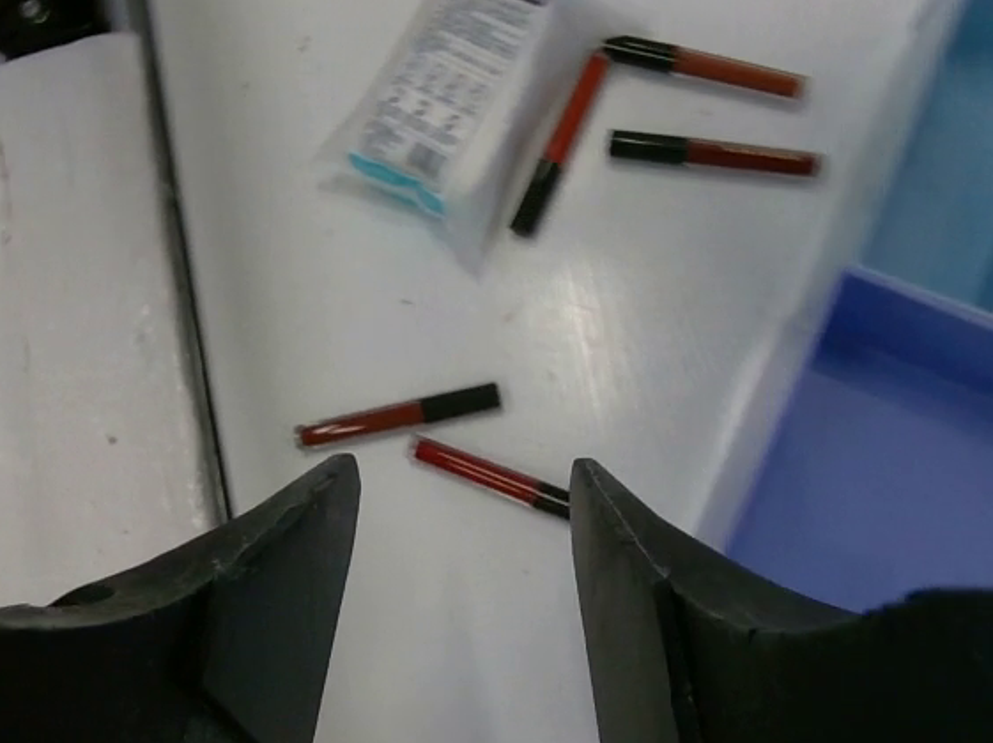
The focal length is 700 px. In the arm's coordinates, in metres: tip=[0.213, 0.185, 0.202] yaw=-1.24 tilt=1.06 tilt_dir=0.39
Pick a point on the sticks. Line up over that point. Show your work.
Sticks: at (399, 418)
Going straight down, the gripper lands at: (517, 496)
Error right in the image ~ -0.057 m
Error up in the image ~ 0.038 m
Image right, in the arm's axes = (cos(yaw), sin(yaw)) = (cos(-1.24), sin(-1.24)) = (0.325, -0.946)
Image up, in the arm's axes = (-sin(yaw), cos(yaw)) = (0.946, 0.325)
Move = error right * image right + error up * image up = -0.057 * (0.325, -0.946) + 0.038 * (0.946, 0.325) = (0.017, 0.066) m
Target = tip + move = (0.213, 0.185) + (0.017, 0.066) = (0.230, 0.251) m
Distance to move = sqrt(0.017**2 + 0.066**2) = 0.068 m
Lined up already (within 0.02 m)? 0.068 >= 0.02, so no
